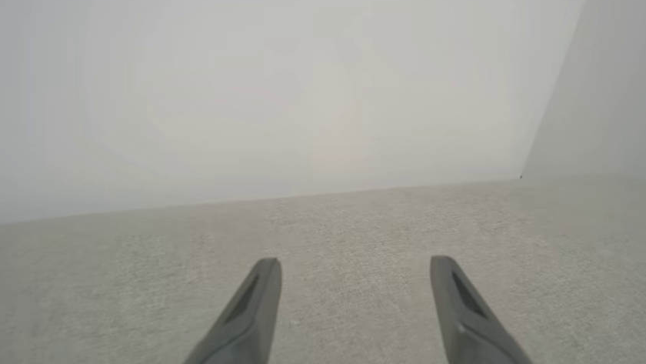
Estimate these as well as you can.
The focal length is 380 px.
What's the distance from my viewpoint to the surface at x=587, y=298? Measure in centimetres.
around 24.5 cm
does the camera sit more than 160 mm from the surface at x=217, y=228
yes
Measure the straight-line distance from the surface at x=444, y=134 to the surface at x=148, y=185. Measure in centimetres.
around 45.8 cm
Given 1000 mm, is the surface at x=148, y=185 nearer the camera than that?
yes
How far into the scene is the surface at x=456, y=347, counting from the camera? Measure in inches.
around 3.0 in
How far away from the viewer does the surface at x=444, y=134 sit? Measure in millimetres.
around 628 mm
